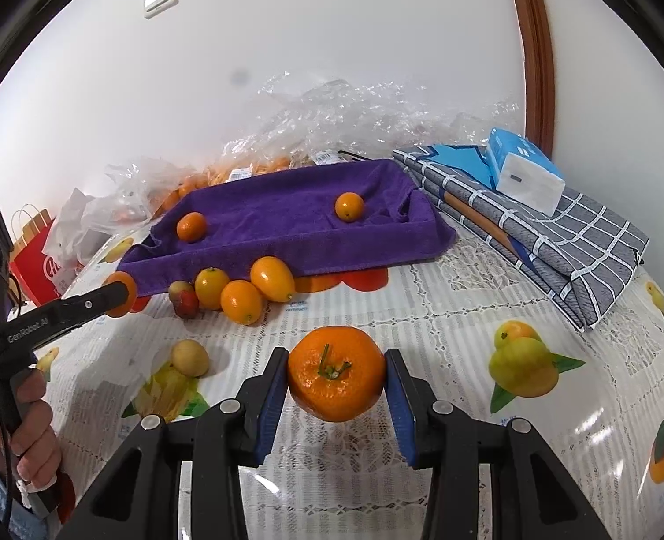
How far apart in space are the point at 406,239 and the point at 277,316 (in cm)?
12.0

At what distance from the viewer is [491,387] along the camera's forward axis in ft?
0.423

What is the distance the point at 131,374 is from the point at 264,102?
20.29 inches

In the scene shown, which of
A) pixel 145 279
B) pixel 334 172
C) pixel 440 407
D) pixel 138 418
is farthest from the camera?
pixel 334 172

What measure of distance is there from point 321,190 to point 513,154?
10.22 inches

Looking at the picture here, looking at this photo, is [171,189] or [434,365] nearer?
[434,365]

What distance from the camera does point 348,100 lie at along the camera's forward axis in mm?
443

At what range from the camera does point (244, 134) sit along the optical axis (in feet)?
1.610

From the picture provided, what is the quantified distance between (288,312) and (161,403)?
12.0cm

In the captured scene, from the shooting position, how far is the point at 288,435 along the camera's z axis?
0.126m

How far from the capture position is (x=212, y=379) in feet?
0.528

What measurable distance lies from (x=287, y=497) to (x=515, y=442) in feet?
0.353

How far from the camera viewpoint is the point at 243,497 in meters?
0.096

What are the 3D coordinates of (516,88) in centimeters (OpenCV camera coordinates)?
(41.5, -42.6, 40.6)

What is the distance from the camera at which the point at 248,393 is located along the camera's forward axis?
0.262ft

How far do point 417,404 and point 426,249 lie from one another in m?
0.168

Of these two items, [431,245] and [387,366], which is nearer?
[387,366]

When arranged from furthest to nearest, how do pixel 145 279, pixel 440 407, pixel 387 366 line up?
1. pixel 145 279
2. pixel 387 366
3. pixel 440 407

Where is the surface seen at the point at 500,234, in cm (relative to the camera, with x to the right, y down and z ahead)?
(15.4, -3.4, 21.4)

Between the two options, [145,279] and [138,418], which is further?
[145,279]

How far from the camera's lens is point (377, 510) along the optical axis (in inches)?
3.44

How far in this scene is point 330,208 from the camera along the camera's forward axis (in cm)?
31.9

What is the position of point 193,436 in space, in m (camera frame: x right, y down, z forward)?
(-0.041, 0.048, 0.061)
